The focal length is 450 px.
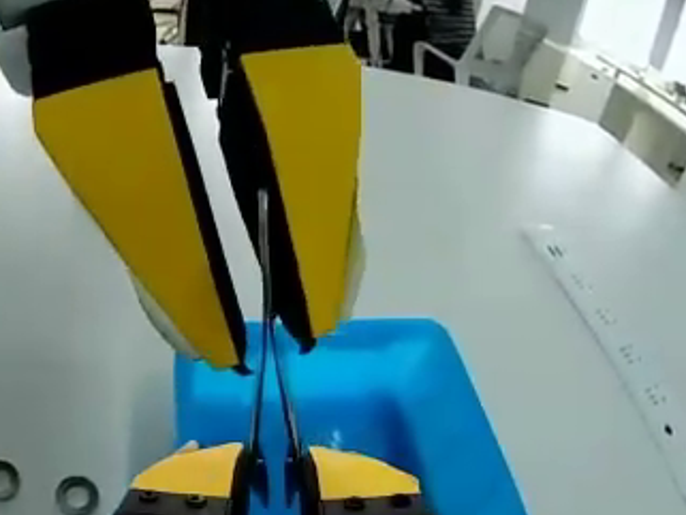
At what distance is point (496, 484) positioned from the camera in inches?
6.16

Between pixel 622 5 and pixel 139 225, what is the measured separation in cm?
553.4

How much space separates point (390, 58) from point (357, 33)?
8.56 inches

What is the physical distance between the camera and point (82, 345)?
0.665 feet

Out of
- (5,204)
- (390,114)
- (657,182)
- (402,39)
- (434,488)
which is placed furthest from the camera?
(402,39)

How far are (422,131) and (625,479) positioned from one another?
44.4 cm

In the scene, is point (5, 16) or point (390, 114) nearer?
point (5, 16)

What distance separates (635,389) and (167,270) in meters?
0.35

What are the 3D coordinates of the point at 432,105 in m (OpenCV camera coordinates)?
(0.139, -0.225, 0.643)

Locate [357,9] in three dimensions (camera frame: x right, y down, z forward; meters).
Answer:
(0.110, -1.249, 2.048)

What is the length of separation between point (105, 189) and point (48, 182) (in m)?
0.31

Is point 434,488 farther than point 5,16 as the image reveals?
Yes

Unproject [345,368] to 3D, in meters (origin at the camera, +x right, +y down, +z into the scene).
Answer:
(0.002, 0.052, 0.208)

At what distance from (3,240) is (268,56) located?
27.0cm

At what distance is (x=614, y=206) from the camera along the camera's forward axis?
1.799ft

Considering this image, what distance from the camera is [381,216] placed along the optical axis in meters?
0.36

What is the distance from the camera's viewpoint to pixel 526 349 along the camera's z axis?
28.8cm

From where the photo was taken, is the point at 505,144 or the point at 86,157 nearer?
the point at 86,157

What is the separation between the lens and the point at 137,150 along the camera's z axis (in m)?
0.06

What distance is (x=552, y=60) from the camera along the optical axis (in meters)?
3.23

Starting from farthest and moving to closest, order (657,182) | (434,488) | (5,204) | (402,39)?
1. (402,39)
2. (657,182)
3. (5,204)
4. (434,488)

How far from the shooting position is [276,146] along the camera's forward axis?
6.7 centimetres

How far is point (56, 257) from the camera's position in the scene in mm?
241
